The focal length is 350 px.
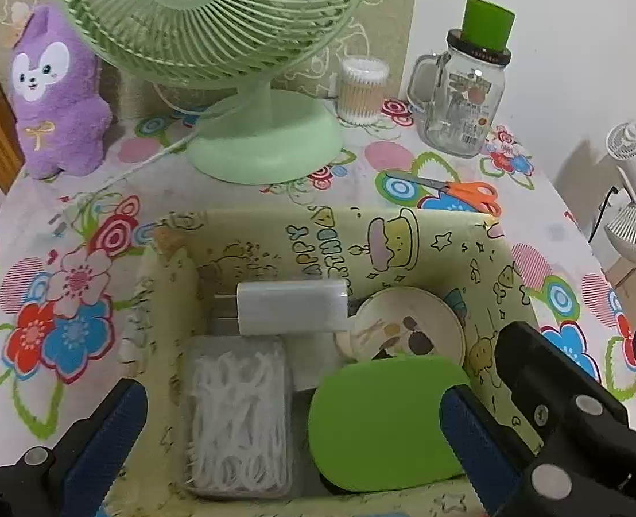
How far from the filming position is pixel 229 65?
21.6cm

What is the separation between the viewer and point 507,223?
32.9cm

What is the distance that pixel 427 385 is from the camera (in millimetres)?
174

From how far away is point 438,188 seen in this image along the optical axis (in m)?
0.350

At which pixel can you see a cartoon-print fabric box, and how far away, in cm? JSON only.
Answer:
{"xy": [333, 235], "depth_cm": 19.3}

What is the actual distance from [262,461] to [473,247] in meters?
0.173

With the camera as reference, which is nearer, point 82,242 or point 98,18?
point 98,18

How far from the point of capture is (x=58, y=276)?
0.260 meters

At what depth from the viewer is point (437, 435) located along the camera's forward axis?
157 millimetres

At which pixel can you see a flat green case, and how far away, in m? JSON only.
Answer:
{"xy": [387, 425], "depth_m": 0.161}

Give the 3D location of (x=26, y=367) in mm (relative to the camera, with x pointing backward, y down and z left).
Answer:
(-206, 86, 238)

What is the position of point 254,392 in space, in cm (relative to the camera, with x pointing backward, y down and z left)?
(-17.6, 7.1, 3.3)

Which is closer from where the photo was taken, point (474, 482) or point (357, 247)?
point (474, 482)

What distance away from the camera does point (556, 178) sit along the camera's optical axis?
662 mm

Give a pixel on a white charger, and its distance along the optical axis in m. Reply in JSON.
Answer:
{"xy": [290, 307], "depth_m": 0.185}

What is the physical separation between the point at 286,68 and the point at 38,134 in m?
0.291

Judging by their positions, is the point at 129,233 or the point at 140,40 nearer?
the point at 140,40

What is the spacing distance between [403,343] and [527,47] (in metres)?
0.521

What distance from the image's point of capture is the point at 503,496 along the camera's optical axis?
2.47 inches

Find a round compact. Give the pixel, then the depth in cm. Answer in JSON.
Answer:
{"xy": [407, 330], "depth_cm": 20.8}

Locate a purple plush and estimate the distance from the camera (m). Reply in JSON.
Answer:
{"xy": [57, 92], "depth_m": 0.269}

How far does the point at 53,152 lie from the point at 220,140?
0.660ft
